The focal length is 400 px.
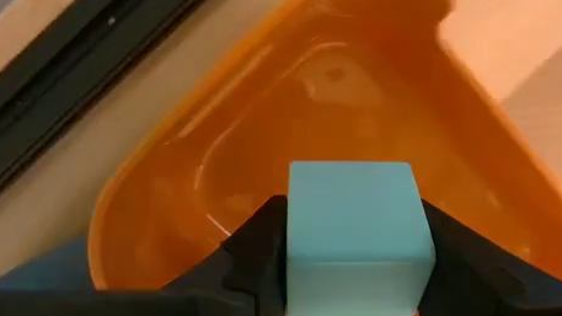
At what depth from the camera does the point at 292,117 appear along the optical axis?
0.477 feet

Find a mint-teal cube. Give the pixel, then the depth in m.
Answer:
(359, 223), 0.084 m

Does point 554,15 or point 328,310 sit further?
point 554,15

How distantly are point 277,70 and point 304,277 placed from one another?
0.268 ft

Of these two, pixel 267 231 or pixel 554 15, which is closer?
pixel 267 231

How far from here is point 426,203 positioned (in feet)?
0.30

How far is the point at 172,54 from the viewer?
142mm

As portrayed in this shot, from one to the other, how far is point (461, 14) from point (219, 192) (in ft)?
0.37

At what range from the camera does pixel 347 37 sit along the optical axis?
0.14 m

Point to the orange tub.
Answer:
[325, 81]

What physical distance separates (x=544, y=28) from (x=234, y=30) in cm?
11.9

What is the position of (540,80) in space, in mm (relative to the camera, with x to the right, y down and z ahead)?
(103, -31, 148)

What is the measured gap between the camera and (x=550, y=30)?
0.14 m

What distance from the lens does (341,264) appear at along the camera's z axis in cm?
7.9

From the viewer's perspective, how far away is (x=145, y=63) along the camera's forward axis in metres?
0.14

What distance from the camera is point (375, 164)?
98 millimetres

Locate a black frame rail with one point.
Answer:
[103, 32]

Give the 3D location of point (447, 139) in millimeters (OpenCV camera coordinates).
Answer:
(66, -7, 151)

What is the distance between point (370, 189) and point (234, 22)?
8.2cm
